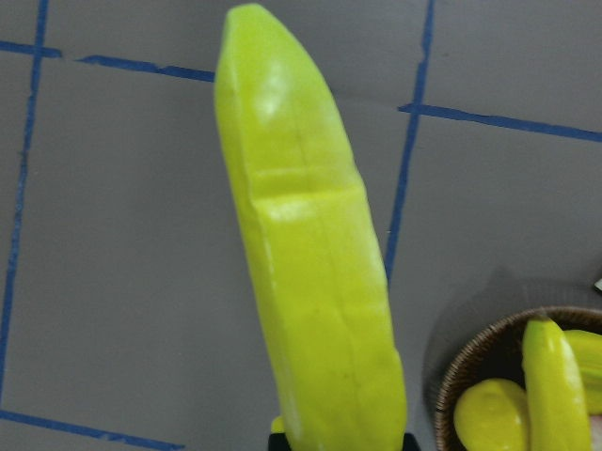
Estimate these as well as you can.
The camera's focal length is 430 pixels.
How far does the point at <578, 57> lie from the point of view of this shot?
428 millimeters

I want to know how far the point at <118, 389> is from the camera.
471 millimeters

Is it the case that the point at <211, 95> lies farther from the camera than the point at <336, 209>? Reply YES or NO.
YES

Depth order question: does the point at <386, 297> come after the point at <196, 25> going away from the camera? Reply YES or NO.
NO

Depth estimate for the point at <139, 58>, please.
449 millimeters

